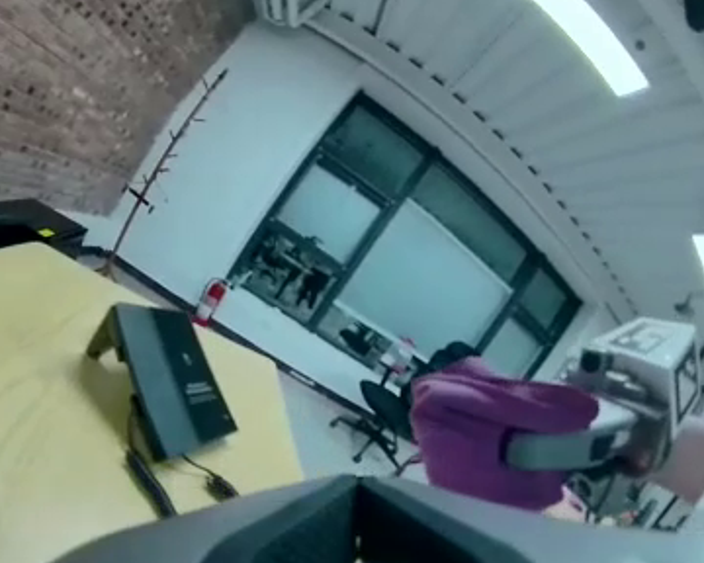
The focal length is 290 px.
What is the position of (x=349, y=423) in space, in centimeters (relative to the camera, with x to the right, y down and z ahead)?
(-2.3, 111.9, 215.1)

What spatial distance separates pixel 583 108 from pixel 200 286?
3160 millimetres

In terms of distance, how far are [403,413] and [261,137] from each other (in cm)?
244.1

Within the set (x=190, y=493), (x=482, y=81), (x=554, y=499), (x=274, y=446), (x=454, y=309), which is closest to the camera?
(x=554, y=499)

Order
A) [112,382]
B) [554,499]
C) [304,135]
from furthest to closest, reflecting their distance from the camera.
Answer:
[304,135] > [112,382] > [554,499]

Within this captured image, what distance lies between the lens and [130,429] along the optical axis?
0.23m

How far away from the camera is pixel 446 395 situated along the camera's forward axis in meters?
0.17

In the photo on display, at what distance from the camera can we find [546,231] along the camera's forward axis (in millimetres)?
2699

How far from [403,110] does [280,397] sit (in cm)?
281.0

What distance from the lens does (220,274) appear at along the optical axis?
7.969 feet

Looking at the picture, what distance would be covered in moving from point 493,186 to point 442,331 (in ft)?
5.02

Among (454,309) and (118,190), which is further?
(454,309)

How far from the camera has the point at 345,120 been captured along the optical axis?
2.71m

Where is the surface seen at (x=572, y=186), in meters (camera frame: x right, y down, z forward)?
(1.890, -0.896, 2.244)

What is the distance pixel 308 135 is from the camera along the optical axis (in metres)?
2.41

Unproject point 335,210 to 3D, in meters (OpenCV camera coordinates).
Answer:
(-0.153, -0.669, 2.773)

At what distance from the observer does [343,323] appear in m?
2.81

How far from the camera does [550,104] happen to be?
175.0 cm

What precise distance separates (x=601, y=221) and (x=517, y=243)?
91.7 cm

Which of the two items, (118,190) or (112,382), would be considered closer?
(112,382)

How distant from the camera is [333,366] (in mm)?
2640

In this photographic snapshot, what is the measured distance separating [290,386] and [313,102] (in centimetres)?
240.6

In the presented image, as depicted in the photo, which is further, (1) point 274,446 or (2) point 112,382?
(1) point 274,446
